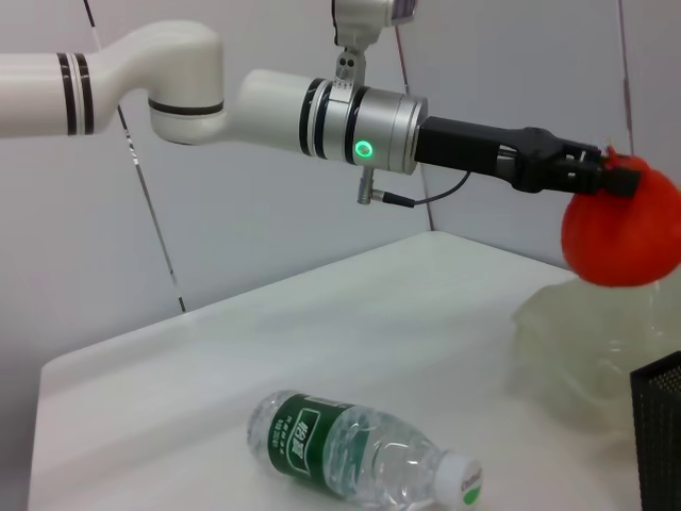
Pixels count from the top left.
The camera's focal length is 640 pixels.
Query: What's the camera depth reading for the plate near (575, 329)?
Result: 567 mm.
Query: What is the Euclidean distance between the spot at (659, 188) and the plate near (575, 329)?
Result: 166 mm.
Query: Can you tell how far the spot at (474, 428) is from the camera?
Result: 504 mm.
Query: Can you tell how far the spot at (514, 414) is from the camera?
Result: 512 mm.
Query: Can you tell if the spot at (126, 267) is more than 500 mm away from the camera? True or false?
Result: True.
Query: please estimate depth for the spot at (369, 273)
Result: 906 mm.
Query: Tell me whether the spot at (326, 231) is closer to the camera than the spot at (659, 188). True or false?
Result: False.
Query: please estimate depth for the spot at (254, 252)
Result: 951 mm.
